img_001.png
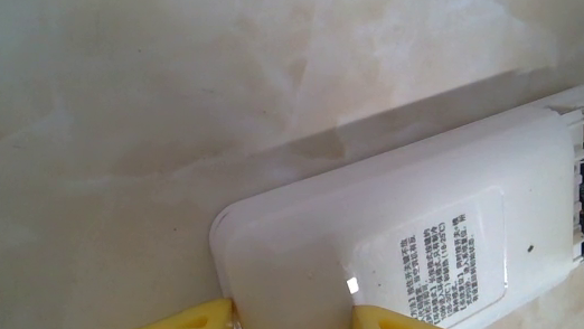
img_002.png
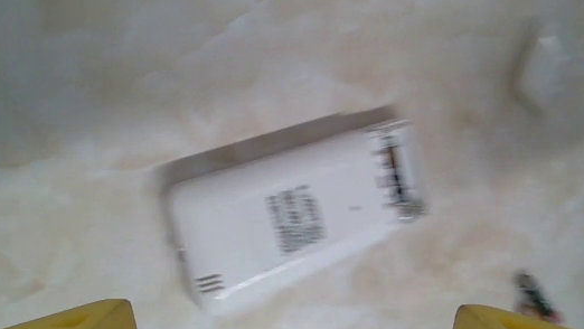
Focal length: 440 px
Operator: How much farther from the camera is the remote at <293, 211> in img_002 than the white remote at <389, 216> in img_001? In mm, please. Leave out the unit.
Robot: 89
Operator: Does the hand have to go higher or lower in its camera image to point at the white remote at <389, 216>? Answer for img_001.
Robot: up
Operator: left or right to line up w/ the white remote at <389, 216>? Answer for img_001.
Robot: right
